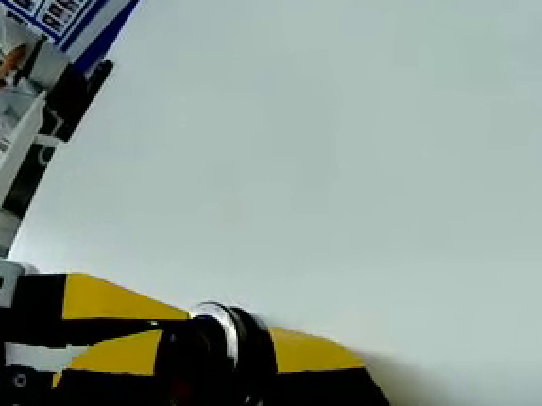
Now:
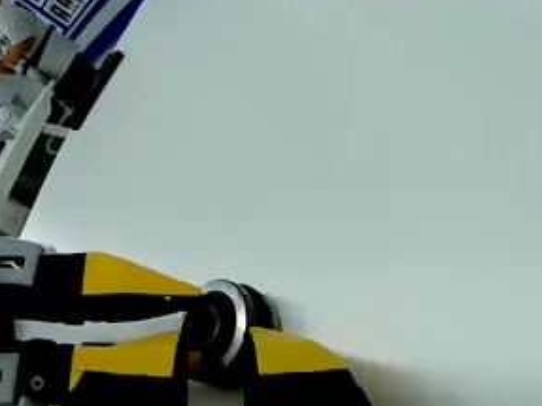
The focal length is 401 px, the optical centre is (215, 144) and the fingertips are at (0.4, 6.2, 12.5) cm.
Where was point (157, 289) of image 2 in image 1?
[142, 314]
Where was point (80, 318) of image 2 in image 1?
[61, 341]
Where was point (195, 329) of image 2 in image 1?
[179, 341]
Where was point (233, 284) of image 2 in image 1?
[222, 307]
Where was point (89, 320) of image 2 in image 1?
[71, 343]
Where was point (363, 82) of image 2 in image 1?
[356, 89]
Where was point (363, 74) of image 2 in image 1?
[356, 81]
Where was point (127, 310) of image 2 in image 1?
[110, 336]
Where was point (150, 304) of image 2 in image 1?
[134, 326]
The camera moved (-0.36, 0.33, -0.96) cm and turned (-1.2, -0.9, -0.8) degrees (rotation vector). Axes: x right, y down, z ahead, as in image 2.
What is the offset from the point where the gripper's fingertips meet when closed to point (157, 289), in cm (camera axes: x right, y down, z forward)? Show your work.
Match in image 1: (142, 314)
Lens distortion: too large to triangulate
Estimated depth: about 14.0 cm
Right of the camera: about -2.1 cm
Down from the camera: about 5.4 cm
From the fingertips = (right, down, depth) - fingertips = (-2.1, 5.4, 14.0) - (0.4, 6.2, 12.5) = (-2.5, -0.8, 1.5) cm
Between the fingers? maybe
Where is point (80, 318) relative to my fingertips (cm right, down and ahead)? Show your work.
Match in image 1: (61, 341)
Lens distortion: too large to triangulate
Estimated depth: about 14.0 cm
Right of the camera: about -5.3 cm
Down from the camera: about 6.8 cm
From the fingertips = (right, down, depth) - fingertips = (-5.3, 6.8, 14.0) - (0.4, 6.2, 12.5) = (-5.7, 0.6, 1.5) cm
Between the fingers? no
